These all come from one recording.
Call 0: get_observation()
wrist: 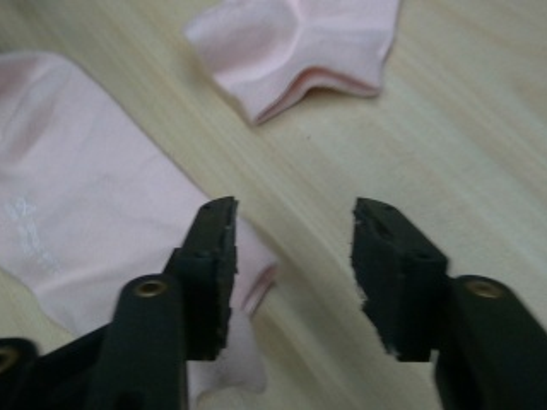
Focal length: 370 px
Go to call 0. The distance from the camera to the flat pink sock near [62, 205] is 6.3 inches.
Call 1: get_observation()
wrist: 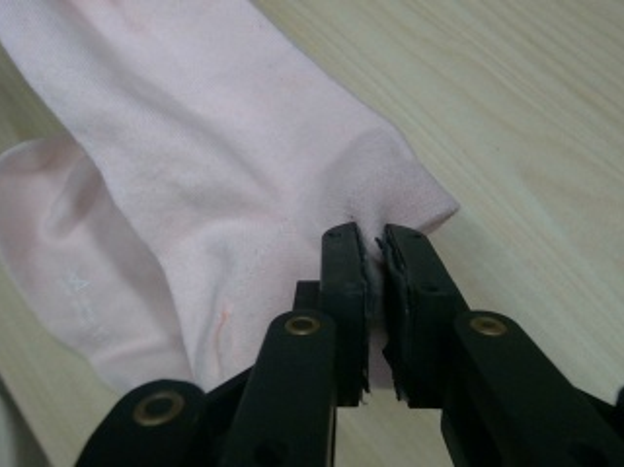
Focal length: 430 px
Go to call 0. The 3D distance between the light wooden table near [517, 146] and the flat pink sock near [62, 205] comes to 7.5 inches.
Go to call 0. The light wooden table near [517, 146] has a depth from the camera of 5.8 inches.
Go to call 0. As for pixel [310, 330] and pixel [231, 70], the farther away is pixel [231, 70].
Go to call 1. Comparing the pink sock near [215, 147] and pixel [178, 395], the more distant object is the pink sock near [215, 147].
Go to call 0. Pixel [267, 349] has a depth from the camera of 5.3 inches.
